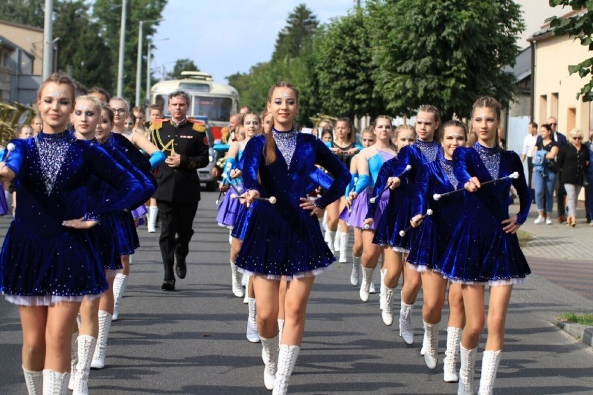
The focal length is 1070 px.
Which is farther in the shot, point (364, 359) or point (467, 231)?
point (364, 359)

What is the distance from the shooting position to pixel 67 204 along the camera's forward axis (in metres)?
5.60

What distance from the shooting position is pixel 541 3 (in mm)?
45250

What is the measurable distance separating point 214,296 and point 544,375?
179 inches

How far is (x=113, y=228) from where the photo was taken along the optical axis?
7836 mm

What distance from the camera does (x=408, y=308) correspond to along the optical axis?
29.5 ft

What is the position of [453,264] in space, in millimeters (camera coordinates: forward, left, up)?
(6992, -1030, -441)

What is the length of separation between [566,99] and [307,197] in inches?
1022

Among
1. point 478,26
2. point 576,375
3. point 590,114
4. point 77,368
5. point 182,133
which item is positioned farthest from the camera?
point 590,114

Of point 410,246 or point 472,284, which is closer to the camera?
point 472,284

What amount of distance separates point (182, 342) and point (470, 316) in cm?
289

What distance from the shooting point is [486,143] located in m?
7.14

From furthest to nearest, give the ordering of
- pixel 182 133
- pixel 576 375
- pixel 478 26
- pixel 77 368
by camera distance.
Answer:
1. pixel 478 26
2. pixel 182 133
3. pixel 576 375
4. pixel 77 368

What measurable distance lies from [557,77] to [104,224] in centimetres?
2735

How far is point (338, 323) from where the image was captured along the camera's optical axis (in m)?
10.2

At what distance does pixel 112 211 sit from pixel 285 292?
2.36 metres

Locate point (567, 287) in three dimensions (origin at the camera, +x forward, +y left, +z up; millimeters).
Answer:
(13406, -3411, -1134)

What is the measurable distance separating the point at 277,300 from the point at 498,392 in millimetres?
1786

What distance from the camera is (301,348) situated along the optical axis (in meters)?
8.89

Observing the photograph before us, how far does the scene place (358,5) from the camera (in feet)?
182

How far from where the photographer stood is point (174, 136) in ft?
38.4

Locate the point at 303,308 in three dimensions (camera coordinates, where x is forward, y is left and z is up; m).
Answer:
(6.75, -0.05, -0.70)

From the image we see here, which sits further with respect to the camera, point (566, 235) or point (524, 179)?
point (566, 235)
